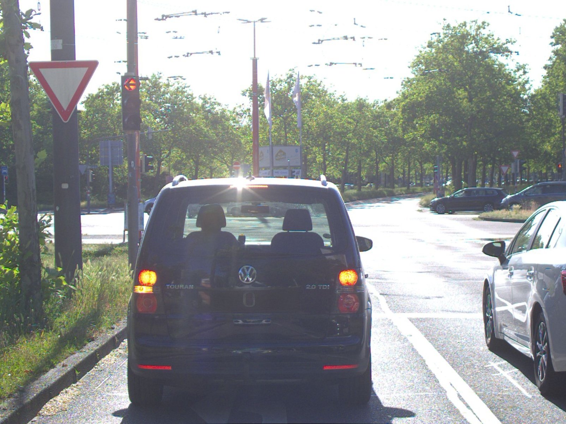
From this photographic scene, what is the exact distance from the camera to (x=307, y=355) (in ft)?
26.1

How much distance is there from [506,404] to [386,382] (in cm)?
127

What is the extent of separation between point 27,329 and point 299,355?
4596 millimetres

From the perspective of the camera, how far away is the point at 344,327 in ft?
26.3

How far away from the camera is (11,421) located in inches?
292

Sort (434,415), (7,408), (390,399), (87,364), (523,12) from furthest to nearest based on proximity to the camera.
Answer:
(523,12) > (87,364) > (390,399) > (434,415) > (7,408)

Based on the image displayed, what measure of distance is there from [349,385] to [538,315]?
6.06 feet

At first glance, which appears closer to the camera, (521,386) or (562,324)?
(562,324)

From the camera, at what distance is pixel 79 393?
29.9 ft

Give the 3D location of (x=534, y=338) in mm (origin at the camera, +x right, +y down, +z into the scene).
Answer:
(2054, 1029, 9889)

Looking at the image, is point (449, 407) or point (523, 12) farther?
point (523, 12)

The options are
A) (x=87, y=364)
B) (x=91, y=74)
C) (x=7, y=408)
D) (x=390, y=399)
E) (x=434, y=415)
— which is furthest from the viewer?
(x=91, y=74)

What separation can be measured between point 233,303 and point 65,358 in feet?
8.67

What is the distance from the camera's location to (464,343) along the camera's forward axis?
1234cm

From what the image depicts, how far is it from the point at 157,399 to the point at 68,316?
4588 millimetres

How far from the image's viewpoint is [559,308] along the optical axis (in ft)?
28.7

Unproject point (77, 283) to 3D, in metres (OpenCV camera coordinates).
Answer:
(-2.17, 0.76, 12.82)

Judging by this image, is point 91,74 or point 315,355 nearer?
point 315,355

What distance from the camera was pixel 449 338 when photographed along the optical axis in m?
12.7

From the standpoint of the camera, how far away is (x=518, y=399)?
8978 millimetres

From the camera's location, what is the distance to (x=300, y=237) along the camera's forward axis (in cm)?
806

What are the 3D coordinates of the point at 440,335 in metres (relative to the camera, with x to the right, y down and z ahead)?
(1.69, 1.31, 13.01)

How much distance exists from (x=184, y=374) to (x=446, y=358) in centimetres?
401
